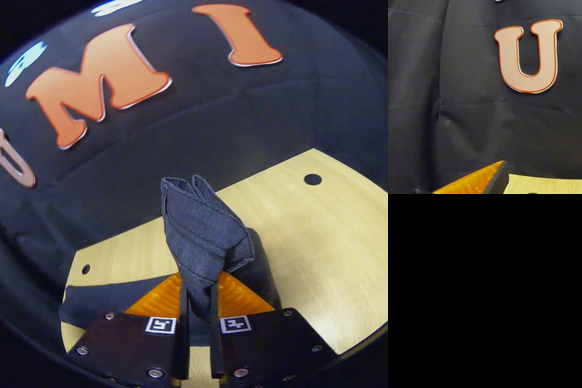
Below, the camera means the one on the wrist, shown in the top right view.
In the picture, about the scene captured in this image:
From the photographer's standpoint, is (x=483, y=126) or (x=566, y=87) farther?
(x=483, y=126)

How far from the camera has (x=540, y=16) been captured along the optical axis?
53.4 centimetres

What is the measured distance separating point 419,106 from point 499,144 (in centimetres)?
38.7

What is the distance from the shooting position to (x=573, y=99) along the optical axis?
0.508 meters

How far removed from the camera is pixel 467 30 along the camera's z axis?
0.697 meters

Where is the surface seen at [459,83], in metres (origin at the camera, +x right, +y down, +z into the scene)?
(-0.114, -0.066, 0.741)

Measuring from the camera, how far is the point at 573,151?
1.732 ft

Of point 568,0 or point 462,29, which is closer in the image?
point 568,0

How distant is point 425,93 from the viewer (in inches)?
28.50

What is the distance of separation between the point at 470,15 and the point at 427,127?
0.575 metres

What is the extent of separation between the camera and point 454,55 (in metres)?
0.734

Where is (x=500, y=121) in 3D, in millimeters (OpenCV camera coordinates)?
(62, 112, 689)

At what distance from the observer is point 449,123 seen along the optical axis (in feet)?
2.545

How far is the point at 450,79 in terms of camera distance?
759 millimetres

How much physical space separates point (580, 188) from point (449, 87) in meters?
0.710

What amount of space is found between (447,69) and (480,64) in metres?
0.171

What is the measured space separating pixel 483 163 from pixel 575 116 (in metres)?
0.480

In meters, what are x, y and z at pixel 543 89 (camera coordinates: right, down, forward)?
(0.201, -0.029, 0.561)

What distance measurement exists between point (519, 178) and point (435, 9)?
92.3 cm

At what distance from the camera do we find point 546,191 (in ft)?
1.592
